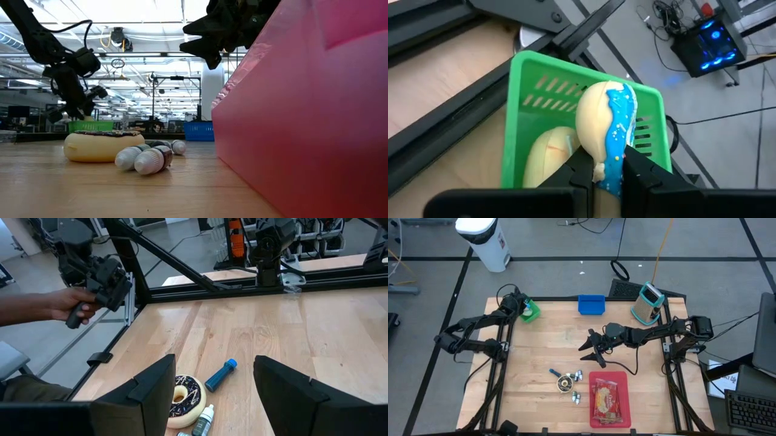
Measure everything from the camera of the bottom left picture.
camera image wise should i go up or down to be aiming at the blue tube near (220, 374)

down

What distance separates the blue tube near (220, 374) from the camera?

0.31 m

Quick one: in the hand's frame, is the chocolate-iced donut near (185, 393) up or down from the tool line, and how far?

down: 0.14 m

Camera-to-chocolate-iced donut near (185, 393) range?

0.29 m

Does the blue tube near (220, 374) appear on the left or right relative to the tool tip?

right

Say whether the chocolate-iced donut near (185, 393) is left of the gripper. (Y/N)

Y

